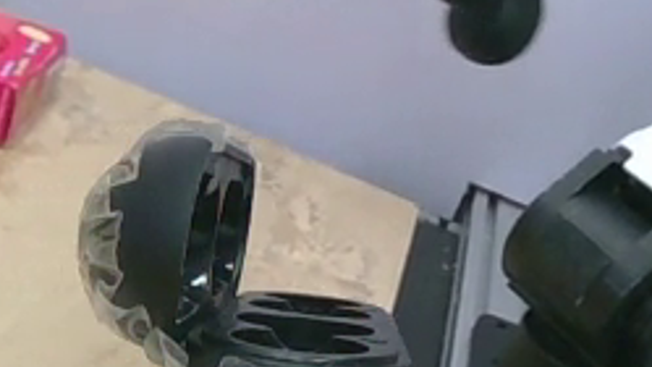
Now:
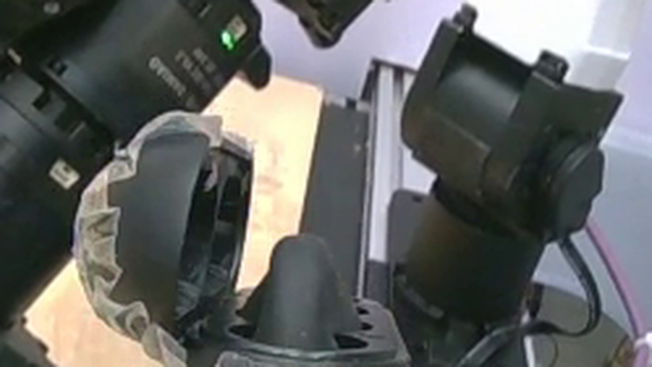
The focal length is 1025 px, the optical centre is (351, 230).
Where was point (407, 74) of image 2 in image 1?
[504, 204]
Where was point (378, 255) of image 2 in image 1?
out of view
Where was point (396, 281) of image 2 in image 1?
out of view
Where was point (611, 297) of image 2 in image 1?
out of view
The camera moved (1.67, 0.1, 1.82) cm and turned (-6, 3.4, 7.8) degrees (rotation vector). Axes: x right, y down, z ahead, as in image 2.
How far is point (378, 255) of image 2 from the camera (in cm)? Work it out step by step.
Match in image 1: out of view, so can't triangulate
Depth by eye ≈ 55.6 cm
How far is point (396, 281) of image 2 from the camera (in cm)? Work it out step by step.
Match in image 1: out of view, so can't triangulate
Depth by eye ≈ 51.4 cm
